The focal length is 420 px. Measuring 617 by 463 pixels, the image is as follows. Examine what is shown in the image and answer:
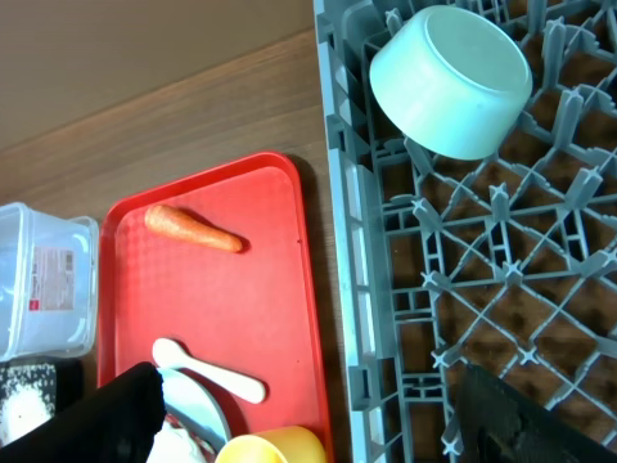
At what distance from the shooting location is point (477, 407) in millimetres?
84

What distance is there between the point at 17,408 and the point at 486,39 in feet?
2.355

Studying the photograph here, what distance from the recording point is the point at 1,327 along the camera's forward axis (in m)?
0.628

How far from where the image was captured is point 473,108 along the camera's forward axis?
268mm

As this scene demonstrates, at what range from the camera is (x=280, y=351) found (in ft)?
1.369

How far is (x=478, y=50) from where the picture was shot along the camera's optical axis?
282mm

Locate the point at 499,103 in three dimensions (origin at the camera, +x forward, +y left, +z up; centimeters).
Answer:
(26.9, -12.4, 8.3)

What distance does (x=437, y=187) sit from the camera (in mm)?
370

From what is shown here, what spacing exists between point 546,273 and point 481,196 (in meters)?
0.080

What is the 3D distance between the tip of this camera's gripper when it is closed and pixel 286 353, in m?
0.331

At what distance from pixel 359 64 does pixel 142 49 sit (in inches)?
10.49

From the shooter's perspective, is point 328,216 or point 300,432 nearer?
point 300,432

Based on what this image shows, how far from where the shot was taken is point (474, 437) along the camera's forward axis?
86 mm

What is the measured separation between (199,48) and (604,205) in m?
0.448

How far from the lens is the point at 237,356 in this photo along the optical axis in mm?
438

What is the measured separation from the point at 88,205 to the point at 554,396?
0.596m

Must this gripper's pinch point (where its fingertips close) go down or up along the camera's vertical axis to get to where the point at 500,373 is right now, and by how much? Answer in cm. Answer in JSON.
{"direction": "down", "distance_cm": 7.8}

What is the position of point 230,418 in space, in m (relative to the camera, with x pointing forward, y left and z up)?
(0.429, 0.080, -0.193)

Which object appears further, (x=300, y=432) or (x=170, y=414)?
(x=170, y=414)

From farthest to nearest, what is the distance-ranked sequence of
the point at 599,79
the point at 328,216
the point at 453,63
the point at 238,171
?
the point at 238,171, the point at 328,216, the point at 599,79, the point at 453,63

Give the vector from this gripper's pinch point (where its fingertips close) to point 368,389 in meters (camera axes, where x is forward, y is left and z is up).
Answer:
(0.198, -0.042, -0.076)

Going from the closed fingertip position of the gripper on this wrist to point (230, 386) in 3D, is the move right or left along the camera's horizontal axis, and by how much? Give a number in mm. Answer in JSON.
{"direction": "left", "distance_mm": 80}

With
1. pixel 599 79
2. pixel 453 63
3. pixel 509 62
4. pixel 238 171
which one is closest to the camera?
pixel 453 63

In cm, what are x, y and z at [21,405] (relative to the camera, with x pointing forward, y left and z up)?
(57.7, 40.2, -24.4)

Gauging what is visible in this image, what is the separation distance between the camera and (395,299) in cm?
36.7

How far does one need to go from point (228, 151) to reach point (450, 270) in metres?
0.289

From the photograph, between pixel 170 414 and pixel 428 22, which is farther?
pixel 170 414
